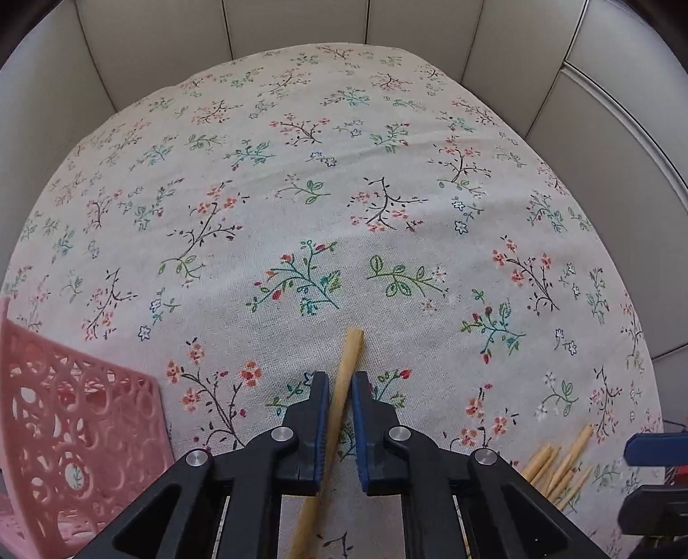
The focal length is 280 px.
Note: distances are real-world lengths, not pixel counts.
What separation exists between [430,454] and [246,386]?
0.303 feet

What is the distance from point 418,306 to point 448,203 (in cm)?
8.3

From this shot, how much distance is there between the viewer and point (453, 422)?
4.65 inches

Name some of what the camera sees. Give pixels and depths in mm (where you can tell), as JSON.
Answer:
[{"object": "single wooden chopstick", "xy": [352, 348], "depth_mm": 130}, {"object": "floral tablecloth", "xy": [322, 208], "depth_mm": 176}, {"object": "pink basket", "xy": [69, 421]}]

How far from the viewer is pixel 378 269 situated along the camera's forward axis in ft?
0.506

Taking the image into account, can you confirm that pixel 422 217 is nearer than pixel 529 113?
Yes

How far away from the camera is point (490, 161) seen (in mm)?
214

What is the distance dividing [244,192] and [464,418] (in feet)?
0.644

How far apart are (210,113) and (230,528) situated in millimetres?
328

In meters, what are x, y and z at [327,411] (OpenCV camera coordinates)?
(-0.006, 0.048, 0.094)

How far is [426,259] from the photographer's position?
159mm

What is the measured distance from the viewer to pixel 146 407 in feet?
0.322

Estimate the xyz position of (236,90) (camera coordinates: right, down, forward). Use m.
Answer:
(-0.124, -0.227, 0.258)

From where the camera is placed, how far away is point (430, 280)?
0.500ft

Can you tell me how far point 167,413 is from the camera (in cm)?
11.2

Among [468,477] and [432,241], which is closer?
[468,477]

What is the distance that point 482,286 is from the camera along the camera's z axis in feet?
0.501

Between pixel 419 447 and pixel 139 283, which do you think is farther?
pixel 139 283
